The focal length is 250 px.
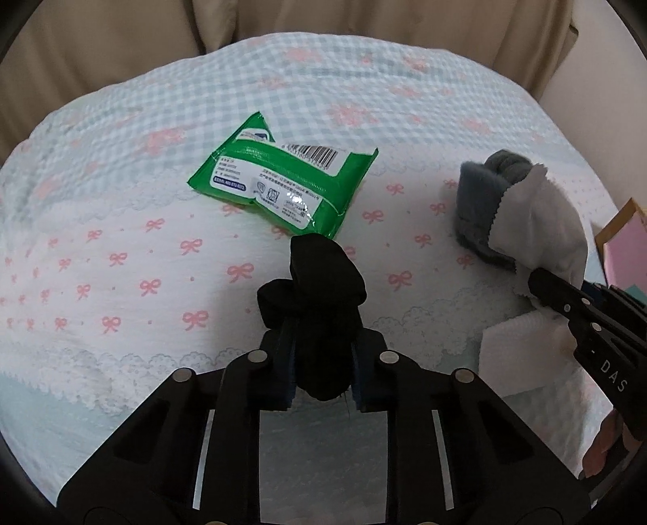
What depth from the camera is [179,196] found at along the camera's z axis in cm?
17.1

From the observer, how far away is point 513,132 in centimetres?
29.1

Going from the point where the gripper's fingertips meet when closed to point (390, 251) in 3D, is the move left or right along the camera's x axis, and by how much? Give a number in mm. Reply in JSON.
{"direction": "right", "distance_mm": 47}

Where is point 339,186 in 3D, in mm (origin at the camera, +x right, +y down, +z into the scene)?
(10, -39, 150)

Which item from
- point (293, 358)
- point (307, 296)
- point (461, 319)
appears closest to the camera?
point (293, 358)

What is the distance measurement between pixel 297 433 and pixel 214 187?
166 mm

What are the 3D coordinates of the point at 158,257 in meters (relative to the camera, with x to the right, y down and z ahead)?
(-0.111, 0.005, 0.142)

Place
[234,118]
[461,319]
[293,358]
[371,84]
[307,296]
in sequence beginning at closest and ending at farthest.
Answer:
[293,358]
[307,296]
[461,319]
[234,118]
[371,84]

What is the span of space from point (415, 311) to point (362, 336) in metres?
0.069

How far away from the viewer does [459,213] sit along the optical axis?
0.177 metres

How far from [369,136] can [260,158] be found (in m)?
0.134

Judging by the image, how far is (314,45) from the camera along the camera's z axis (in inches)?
12.00

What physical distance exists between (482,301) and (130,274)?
0.250m

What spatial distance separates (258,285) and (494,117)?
0.447 m

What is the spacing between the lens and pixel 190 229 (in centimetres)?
15.7

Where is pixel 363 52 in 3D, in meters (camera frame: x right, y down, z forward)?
(0.069, -0.335, 0.319)

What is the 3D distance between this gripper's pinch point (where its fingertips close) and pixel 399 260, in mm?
68

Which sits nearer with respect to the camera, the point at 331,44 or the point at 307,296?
the point at 307,296

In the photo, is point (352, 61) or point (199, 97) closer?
point (199, 97)

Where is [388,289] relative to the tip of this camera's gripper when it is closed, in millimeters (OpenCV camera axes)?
(42, -10, 22)

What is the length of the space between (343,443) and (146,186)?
24.1cm

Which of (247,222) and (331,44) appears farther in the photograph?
(331,44)

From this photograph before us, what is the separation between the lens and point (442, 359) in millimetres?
131

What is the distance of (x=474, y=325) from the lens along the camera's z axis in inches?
5.65

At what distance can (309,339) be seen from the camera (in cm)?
9.4

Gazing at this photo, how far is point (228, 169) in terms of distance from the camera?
0.153 m

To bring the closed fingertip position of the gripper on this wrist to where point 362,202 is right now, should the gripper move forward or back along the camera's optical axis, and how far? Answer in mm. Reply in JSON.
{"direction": "forward", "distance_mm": 57}
